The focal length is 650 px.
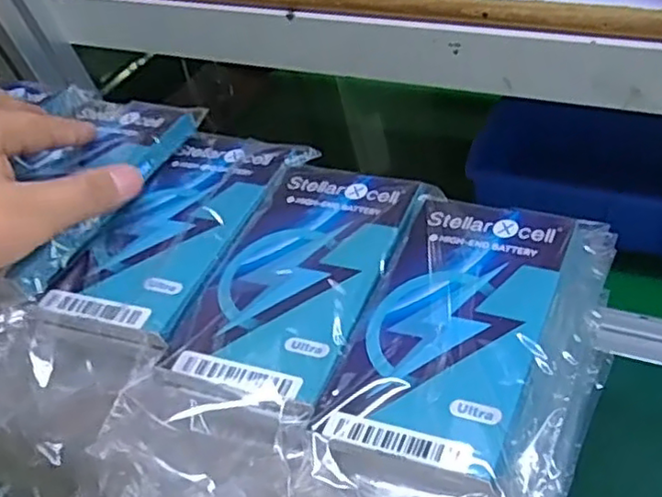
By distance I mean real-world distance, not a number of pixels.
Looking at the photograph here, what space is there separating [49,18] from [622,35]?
1.318ft

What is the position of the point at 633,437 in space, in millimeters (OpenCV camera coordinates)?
(200, 125, 389)

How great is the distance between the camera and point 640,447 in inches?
15.12

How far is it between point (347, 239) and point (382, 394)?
91mm

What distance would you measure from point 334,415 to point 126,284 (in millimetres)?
130

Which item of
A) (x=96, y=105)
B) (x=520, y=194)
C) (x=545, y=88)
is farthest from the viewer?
(x=520, y=194)

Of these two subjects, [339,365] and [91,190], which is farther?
[91,190]

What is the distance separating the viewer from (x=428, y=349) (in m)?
0.258

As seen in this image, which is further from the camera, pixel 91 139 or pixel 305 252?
pixel 91 139

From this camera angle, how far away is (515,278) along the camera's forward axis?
0.896 feet

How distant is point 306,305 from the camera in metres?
0.297

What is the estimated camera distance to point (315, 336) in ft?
0.930

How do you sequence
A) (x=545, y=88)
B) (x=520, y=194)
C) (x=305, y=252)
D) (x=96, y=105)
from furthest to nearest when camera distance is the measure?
(x=520, y=194)
(x=96, y=105)
(x=545, y=88)
(x=305, y=252)

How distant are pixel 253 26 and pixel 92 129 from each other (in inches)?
4.98

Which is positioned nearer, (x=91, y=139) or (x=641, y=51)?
(x=641, y=51)

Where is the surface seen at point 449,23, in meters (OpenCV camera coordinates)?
(0.070, -0.125, 0.381)

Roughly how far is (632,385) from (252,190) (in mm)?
279

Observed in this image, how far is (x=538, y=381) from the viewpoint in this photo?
242 mm

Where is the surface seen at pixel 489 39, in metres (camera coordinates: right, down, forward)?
(0.092, -0.116, 0.374)

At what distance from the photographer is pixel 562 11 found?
1.134 ft

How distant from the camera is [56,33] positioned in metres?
0.544

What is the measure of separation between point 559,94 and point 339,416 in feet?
0.772

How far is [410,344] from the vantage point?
26.6 cm
